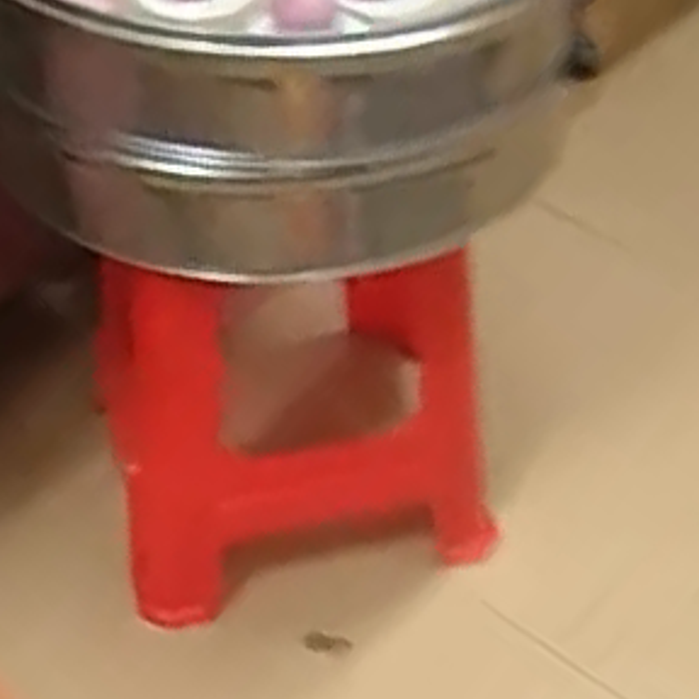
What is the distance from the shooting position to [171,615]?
4.702 ft

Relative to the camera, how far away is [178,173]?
106.3 centimetres

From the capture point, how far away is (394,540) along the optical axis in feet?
4.952

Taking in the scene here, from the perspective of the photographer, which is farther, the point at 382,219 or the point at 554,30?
the point at 382,219

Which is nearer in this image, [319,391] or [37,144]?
[37,144]

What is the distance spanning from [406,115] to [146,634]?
631 mm

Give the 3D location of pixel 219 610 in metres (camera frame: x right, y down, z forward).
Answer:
(-0.133, 0.267, 1.430)

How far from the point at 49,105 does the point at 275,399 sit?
2.277 feet

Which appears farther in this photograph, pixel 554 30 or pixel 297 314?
pixel 297 314

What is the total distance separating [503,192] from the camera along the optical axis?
139.8 centimetres

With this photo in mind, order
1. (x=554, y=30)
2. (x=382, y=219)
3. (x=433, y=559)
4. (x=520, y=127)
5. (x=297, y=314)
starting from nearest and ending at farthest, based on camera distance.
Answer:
1. (x=554, y=30)
2. (x=382, y=219)
3. (x=520, y=127)
4. (x=433, y=559)
5. (x=297, y=314)

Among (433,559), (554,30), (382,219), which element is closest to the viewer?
(554,30)

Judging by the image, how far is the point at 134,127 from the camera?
1064 millimetres

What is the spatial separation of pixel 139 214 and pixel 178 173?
0.096 m

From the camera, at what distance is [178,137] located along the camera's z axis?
41.11 inches

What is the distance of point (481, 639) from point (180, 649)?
1.023 feet

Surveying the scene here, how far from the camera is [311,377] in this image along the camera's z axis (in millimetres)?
1730

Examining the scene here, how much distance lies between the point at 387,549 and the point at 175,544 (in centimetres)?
25.5

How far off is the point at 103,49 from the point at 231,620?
64.6cm

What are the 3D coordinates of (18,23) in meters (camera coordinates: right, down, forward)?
(-0.257, -0.253, 1.083)

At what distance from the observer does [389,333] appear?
173.0 cm

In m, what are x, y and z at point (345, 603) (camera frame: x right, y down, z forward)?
(-0.004, 0.267, 1.465)

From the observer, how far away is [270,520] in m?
1.381
